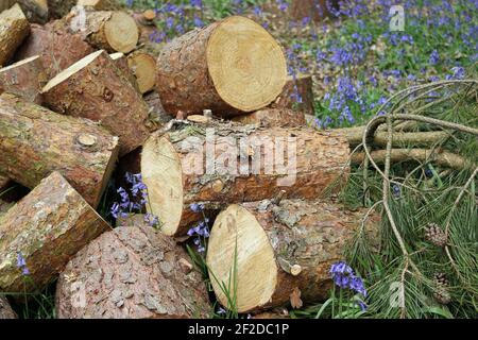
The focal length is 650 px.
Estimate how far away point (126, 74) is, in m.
3.811
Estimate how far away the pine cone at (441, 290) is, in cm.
260.9
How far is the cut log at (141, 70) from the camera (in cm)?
427.7
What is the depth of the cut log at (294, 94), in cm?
445.7
